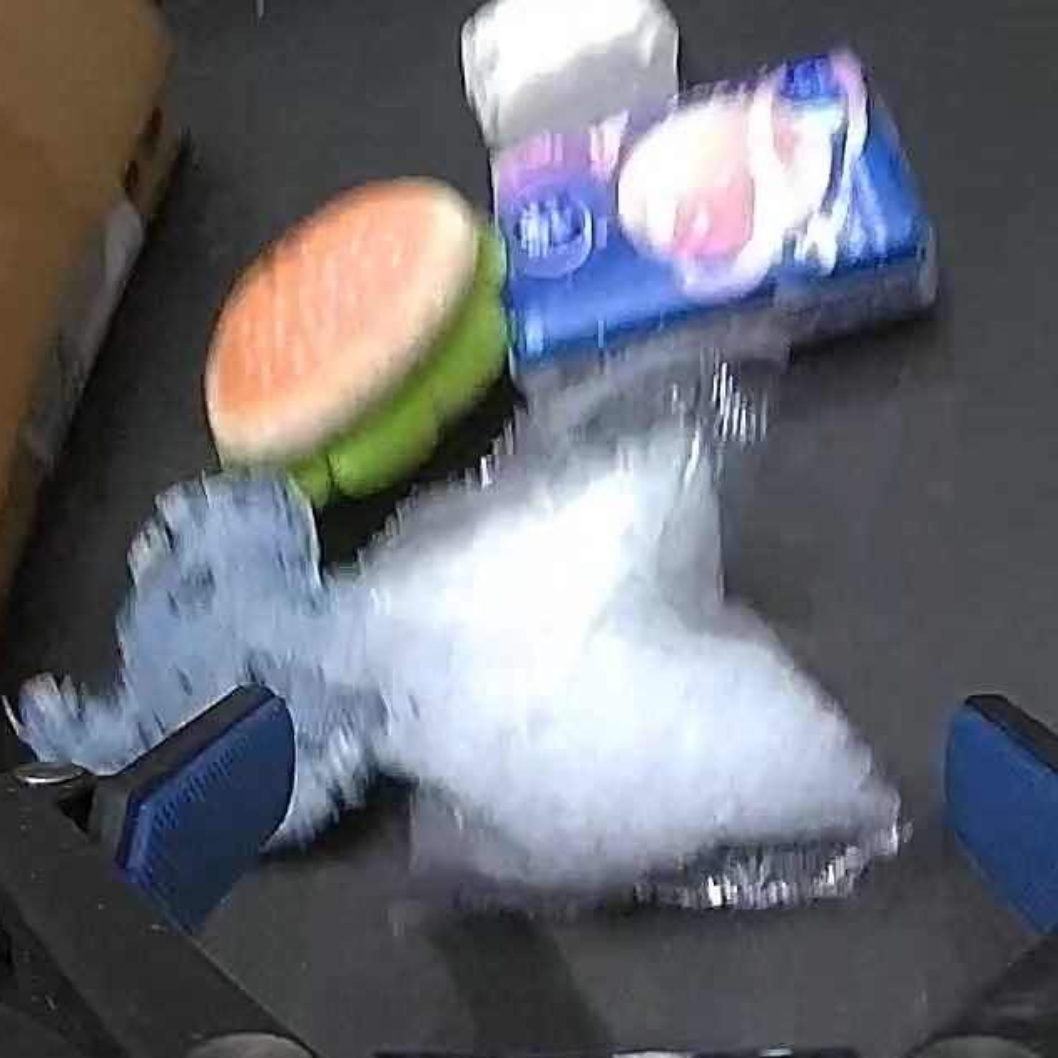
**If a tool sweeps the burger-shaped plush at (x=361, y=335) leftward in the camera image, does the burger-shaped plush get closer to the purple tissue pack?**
No

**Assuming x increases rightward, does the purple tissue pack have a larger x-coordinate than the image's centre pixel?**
Yes

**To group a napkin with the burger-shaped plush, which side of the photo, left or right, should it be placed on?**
Left

